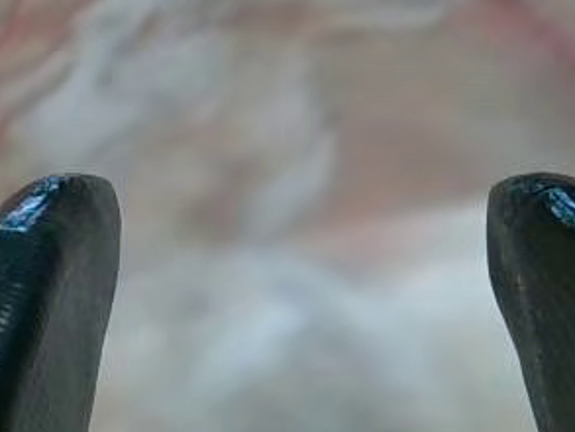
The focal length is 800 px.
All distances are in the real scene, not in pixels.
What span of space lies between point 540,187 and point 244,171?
0.270 ft

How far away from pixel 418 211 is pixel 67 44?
106 millimetres

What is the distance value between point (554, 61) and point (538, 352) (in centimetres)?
12.0

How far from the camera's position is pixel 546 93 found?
0.617 feet

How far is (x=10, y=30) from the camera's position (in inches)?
8.27

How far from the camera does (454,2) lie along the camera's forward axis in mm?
220

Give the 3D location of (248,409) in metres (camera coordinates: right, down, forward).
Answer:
(-0.006, 0.030, 0.126)

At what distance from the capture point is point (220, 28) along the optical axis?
21.0 centimetres

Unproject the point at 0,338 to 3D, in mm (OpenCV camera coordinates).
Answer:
(-23, 10, 63)

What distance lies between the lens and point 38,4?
0.221 metres

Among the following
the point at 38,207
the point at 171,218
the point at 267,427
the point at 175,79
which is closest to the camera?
the point at 38,207

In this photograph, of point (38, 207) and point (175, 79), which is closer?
point (38, 207)

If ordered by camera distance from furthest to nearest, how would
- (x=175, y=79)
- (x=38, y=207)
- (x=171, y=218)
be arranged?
(x=175, y=79) → (x=171, y=218) → (x=38, y=207)

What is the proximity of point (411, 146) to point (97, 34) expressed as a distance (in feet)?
0.301

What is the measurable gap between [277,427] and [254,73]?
0.319 feet

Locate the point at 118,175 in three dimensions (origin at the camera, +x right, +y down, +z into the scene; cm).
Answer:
(-3.6, -0.9, 16.6)

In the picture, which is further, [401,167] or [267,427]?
[401,167]

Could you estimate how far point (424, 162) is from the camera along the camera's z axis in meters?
0.169

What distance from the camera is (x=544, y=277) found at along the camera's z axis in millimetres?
91

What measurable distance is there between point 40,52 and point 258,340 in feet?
0.362

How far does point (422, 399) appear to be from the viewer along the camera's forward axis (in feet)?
0.419

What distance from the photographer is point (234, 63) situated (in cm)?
19.7

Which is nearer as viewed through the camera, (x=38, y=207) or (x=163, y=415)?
(x=38, y=207)
